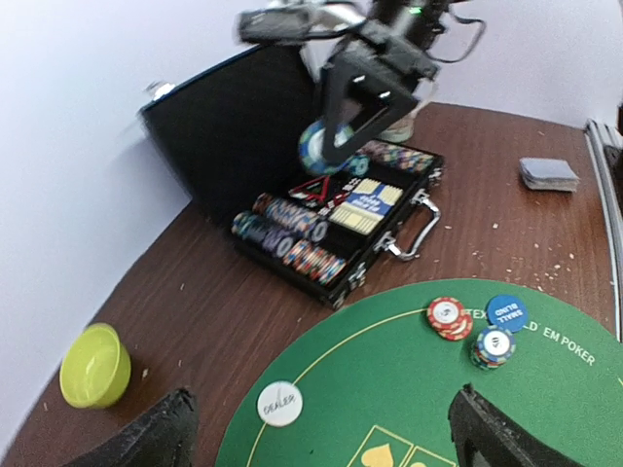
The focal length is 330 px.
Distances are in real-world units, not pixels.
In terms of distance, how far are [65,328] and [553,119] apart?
1.041 metres

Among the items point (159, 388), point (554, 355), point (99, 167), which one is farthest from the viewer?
point (99, 167)

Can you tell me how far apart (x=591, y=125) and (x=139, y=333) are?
0.943 m

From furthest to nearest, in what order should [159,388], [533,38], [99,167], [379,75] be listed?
[533,38]
[99,167]
[159,388]
[379,75]

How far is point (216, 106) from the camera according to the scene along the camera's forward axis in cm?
43.3

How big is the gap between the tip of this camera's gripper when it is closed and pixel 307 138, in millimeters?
187

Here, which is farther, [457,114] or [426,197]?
[457,114]

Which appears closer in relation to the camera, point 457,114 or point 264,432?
point 264,432

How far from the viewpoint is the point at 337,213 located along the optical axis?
0.444 metres

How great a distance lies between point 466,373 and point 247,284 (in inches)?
11.37

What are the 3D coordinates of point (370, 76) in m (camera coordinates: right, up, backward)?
(0.032, 0.109, -0.194)

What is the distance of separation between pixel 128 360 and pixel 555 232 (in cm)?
59.5

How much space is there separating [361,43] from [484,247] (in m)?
0.303

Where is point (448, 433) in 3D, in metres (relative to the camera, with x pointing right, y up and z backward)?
(0.118, -0.177, -0.253)

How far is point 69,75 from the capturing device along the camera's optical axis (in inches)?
13.18

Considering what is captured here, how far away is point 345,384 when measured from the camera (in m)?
0.309

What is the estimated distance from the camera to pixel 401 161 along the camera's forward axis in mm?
480

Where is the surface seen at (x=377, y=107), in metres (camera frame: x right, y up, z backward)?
(0.041, 0.100, -0.224)

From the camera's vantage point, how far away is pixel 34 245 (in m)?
0.349

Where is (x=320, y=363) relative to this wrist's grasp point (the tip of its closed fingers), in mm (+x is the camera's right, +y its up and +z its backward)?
(-1, -75, -237)

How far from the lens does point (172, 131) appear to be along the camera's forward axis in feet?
1.298

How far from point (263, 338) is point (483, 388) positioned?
0.811 feet

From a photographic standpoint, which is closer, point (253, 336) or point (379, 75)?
point (379, 75)

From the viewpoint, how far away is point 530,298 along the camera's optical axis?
32.2cm

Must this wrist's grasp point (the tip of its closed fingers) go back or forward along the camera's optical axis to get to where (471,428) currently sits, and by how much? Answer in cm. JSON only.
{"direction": "back", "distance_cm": 1.7}

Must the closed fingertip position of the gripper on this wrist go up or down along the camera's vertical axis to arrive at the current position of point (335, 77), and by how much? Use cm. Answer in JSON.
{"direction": "up", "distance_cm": 16.1}

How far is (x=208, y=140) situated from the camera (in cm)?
43.4
